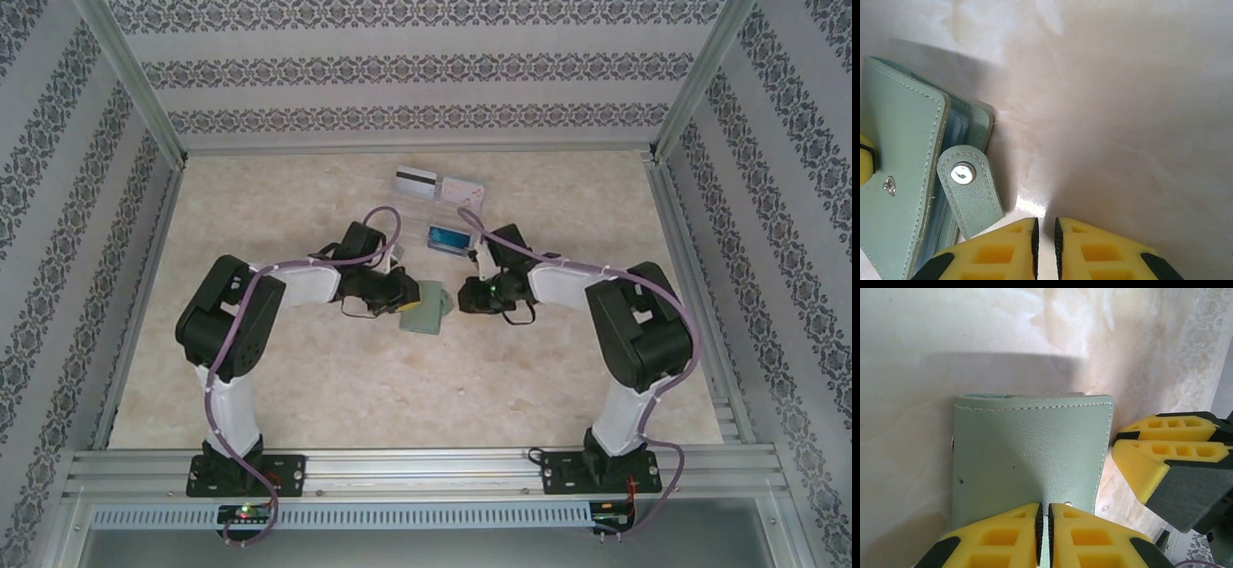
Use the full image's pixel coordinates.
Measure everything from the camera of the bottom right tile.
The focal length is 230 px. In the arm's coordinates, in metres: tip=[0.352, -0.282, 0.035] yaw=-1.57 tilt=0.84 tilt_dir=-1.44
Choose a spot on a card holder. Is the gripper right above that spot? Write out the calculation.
Card holder: at (1029, 446)
Spot straight below the gripper: (1044, 513)
Gap right in the image ~ -0.006 m
Gap up in the image ~ 0.031 m
Image right, in the arm's axes = (cos(yaw), sin(yaw)) = (cos(-1.57), sin(-1.57)) = (0.001, -1.000)
Image up, in the arm's axes = (-sin(yaw), cos(yaw)) = (1.000, 0.001)
Move = gap right * image right + gap up * image up = -0.006 * (0.001, -1.000) + 0.031 * (1.000, 0.001) = (0.031, 0.006) m
Goal = tip + move = (0.352, -0.282) + (0.031, 0.006) = (0.383, -0.276) m
Distance to move = sqrt(0.031**2 + 0.006**2) = 0.032 m
Lined up (within 0.02 m)? 0.032 >= 0.02, so no
